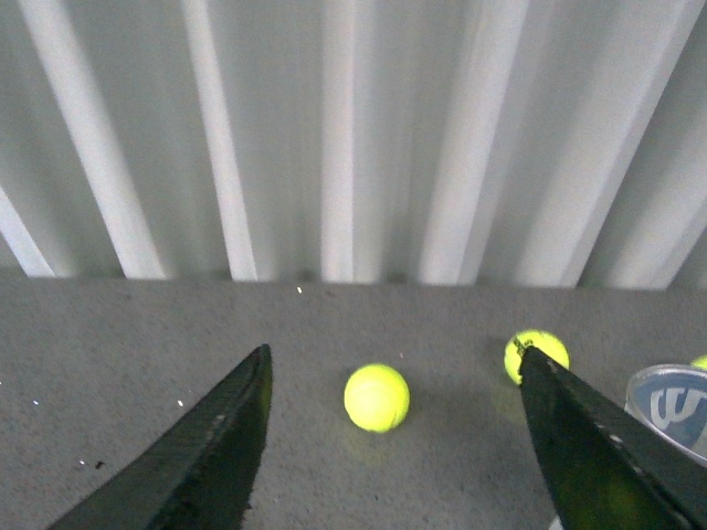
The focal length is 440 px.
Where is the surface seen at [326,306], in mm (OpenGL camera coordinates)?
(-37, -49, -623)

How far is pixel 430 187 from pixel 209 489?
531 millimetres

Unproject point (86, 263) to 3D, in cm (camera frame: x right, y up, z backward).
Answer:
(-40.0, 1.3, -65.7)

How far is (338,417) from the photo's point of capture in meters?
0.474

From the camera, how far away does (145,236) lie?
606 millimetres

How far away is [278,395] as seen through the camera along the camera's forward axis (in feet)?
1.618

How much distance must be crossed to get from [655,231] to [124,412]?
0.710 meters

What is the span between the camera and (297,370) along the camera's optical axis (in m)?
0.524

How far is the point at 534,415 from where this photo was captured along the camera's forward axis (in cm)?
9.4

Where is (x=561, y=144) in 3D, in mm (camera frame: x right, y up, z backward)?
(258, 158, -543)

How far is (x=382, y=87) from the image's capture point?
0.491 m

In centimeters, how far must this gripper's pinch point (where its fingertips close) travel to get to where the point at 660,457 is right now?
5.2

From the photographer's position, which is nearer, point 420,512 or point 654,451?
point 654,451

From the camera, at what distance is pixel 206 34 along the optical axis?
1.453 ft

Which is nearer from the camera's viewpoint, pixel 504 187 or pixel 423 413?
pixel 423 413

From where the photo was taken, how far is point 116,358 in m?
0.527

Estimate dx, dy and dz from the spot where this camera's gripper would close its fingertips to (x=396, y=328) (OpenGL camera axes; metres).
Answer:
(0.049, -0.055, -0.491)

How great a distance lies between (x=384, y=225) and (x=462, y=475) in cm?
32.1

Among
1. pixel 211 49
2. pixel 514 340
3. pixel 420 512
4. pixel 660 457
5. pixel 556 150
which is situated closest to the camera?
pixel 660 457

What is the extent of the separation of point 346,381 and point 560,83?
422mm

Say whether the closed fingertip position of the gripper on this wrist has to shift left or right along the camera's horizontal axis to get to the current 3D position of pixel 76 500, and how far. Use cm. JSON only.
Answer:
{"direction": "left", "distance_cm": 25.7}

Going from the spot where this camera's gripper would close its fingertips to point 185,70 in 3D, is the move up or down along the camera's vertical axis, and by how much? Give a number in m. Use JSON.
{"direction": "up", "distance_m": 0.236}

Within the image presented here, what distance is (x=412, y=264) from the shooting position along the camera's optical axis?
2.106 ft

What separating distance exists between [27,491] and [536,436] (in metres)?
0.482

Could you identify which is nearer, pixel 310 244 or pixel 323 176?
pixel 323 176

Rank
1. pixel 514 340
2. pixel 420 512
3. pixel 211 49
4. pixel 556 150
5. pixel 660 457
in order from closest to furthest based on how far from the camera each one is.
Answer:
pixel 660 457 → pixel 420 512 → pixel 211 49 → pixel 514 340 → pixel 556 150

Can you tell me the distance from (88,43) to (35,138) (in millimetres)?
153
